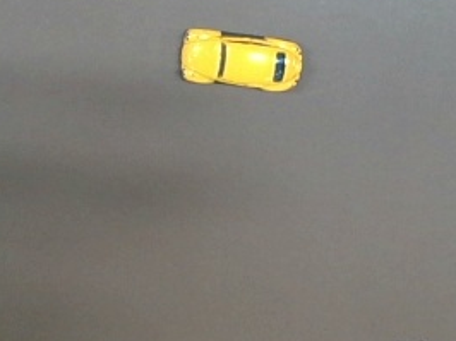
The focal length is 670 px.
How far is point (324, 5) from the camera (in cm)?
58.6
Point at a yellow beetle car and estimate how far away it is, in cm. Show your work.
Position in the image: (251, 60)
Edges: (180, 53), (301, 67)
Span in the image = sqrt((301 - 180)**2 + (67 - 53)**2) = 122 px
Physical span ~ 10.4 cm
Depth = focal length * physical span / span in the image = 670 * 10.4 / 122 = 57.1 cm
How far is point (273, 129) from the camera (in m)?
0.61
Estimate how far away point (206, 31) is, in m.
0.57
